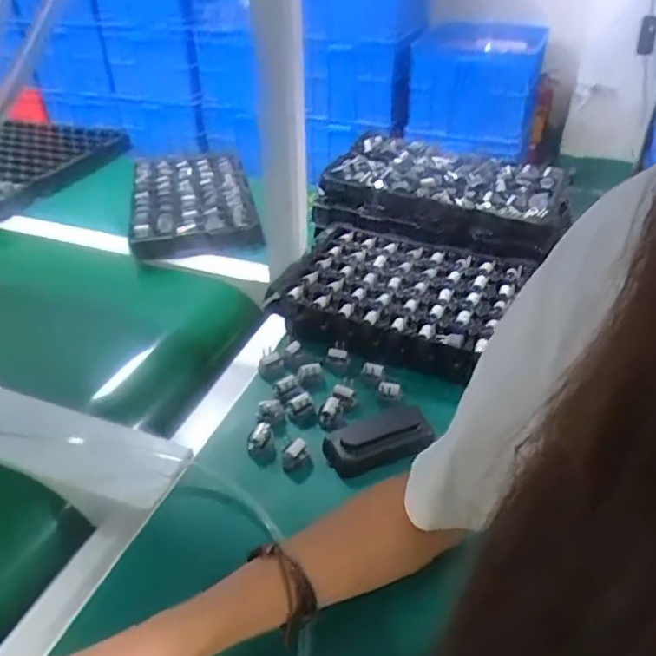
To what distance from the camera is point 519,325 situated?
0.326 m

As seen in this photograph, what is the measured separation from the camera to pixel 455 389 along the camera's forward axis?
0.637 m

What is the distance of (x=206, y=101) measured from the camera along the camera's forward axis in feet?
7.032

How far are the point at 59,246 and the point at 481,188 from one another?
62.9 centimetres

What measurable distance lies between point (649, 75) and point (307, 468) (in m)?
2.152

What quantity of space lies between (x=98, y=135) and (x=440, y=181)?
68.7 centimetres

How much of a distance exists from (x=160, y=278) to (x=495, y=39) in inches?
64.85

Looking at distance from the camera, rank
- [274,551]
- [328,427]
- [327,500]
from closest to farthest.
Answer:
[274,551] → [327,500] → [328,427]

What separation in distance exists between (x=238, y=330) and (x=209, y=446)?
24.8 cm

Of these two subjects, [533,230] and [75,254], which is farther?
[75,254]

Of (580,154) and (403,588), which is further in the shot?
(580,154)

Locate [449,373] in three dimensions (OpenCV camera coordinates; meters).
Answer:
(0.132, 0.050, 0.657)

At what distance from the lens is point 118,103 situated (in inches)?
96.05

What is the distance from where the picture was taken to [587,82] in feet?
6.831

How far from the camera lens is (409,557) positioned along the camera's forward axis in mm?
451

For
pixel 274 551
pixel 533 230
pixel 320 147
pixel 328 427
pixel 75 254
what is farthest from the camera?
pixel 320 147

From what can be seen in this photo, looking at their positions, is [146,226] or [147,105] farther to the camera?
[147,105]

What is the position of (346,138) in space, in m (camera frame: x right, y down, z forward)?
(0.069, -0.702, 2.227)

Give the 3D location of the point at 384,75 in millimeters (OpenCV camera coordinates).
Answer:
(183, -813, 1941)

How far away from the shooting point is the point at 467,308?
2.272ft

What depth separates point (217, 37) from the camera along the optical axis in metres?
1.460

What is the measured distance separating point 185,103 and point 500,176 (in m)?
1.645

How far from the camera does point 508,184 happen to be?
0.855 meters
